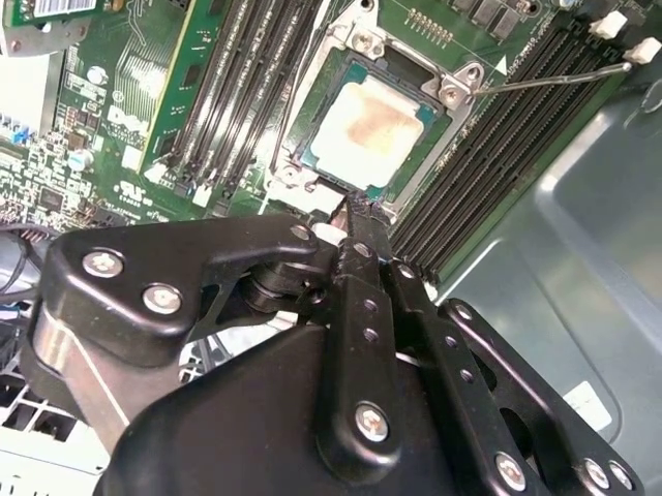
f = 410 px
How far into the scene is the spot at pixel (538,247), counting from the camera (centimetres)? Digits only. 19.4
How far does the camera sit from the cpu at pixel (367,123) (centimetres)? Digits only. 18.8
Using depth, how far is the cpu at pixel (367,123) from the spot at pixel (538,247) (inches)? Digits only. 3.9
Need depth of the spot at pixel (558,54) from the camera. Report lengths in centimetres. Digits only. 17.6
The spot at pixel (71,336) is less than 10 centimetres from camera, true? Yes.
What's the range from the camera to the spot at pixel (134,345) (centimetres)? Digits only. 6.5
